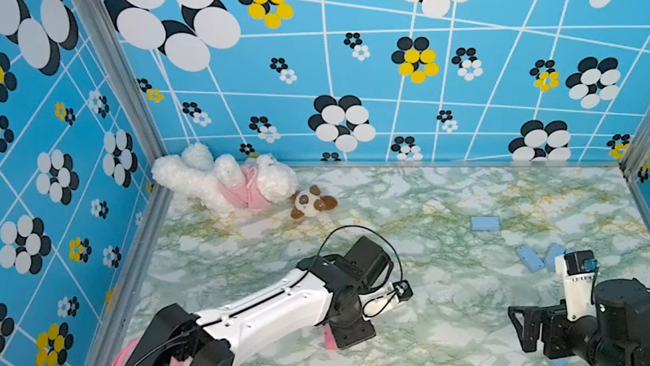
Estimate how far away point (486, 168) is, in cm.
121.7
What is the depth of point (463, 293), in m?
1.005
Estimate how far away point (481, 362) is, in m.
0.909
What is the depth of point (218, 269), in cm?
104.2
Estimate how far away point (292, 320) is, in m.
0.572
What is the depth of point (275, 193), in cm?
105.6
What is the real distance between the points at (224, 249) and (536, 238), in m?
0.690
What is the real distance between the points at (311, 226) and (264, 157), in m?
0.186
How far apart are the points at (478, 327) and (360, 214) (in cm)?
36.2
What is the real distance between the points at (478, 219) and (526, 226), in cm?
10.9
